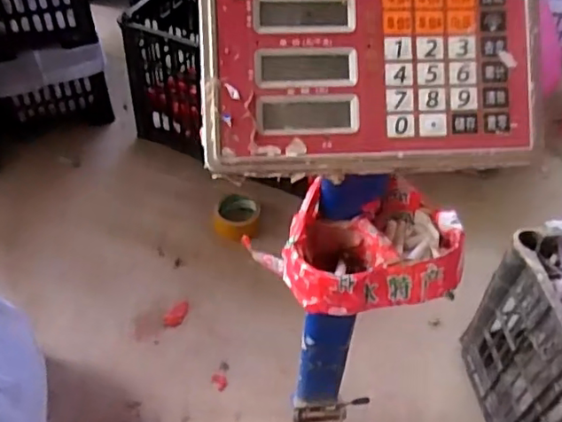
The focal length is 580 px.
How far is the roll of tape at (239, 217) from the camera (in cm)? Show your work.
Edge pixels: (213, 215), (259, 215)
Actual size: about 9.1 cm
Size in pixels = 259 - 213 = 46 px
Distance from the camera = focal length * actual size / size in pixels = 580 * 9.1 / 46 = 114.7 cm
